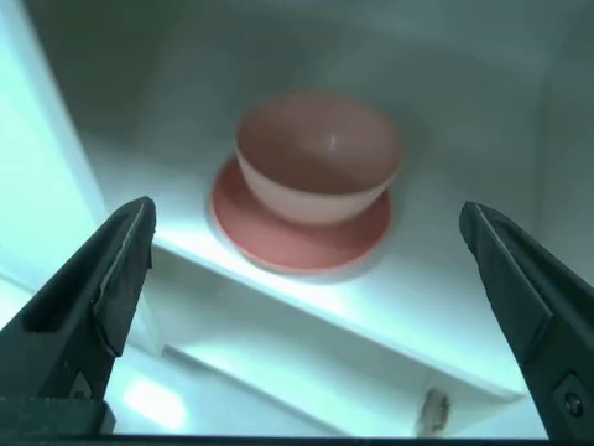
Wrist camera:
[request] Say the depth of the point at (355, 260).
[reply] Roughly 373 millimetres.
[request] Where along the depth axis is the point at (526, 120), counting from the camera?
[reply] Roughly 576 millimetres.
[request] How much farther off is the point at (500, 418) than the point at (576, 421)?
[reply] Roughly 263 millimetres.
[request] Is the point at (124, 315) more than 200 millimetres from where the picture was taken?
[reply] No.
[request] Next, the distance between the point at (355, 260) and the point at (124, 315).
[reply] Roughly 292 millimetres.
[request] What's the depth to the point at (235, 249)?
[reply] Roughly 381 millimetres.
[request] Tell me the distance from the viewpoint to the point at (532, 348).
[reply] Roughly 93 millimetres.
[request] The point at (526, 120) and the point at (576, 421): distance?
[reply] Roughly 594 millimetres.
